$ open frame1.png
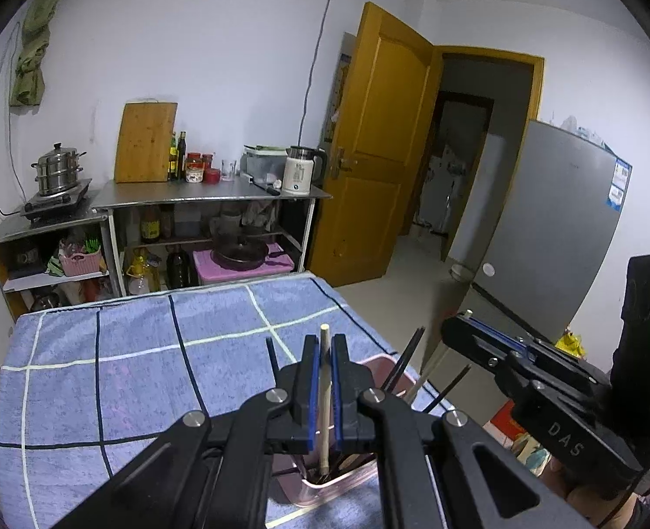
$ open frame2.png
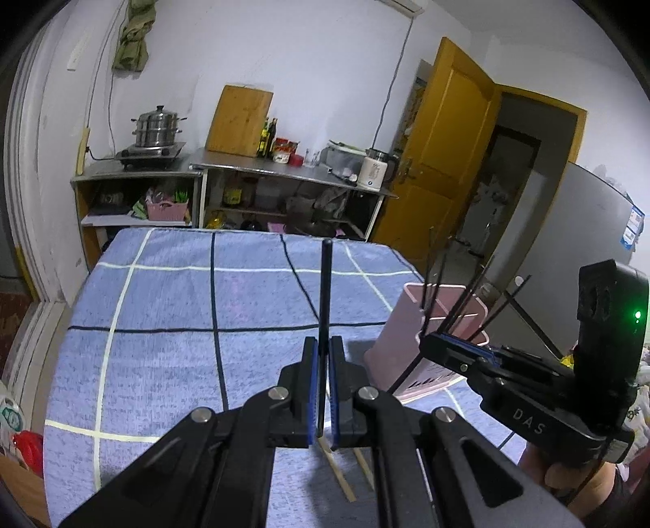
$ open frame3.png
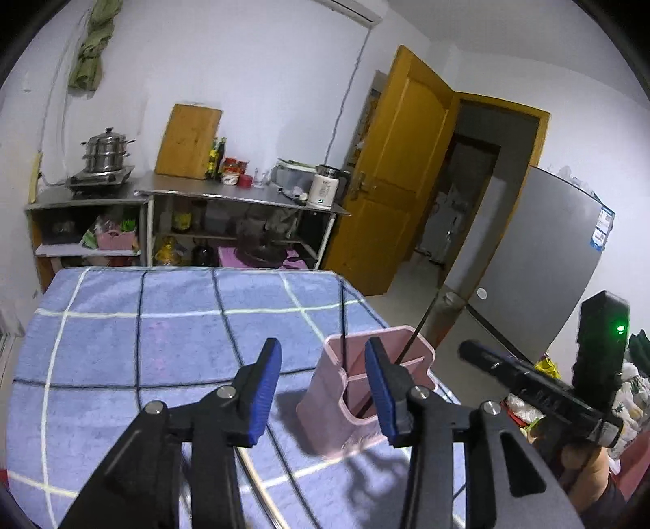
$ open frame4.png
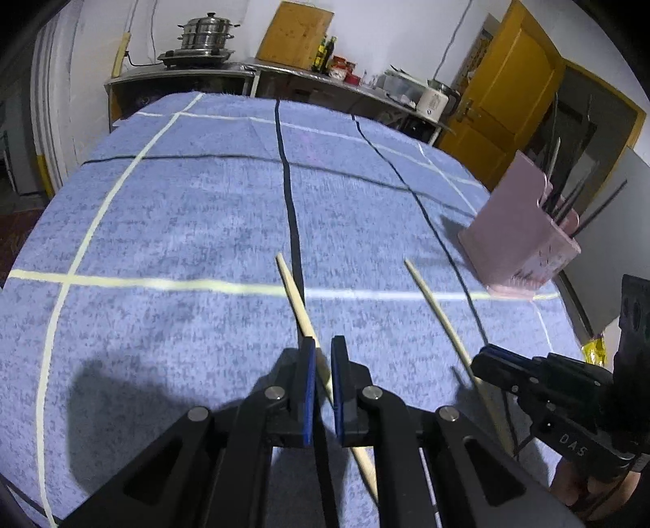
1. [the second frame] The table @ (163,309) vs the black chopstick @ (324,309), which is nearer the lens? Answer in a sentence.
The black chopstick is nearer the lens.
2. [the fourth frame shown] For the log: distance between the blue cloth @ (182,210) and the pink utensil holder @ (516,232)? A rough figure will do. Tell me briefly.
Straight line: 308 mm.
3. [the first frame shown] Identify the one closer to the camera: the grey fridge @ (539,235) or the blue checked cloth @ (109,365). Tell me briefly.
Going with the blue checked cloth.
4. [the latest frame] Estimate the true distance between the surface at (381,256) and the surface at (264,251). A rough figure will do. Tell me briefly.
About 96 mm.
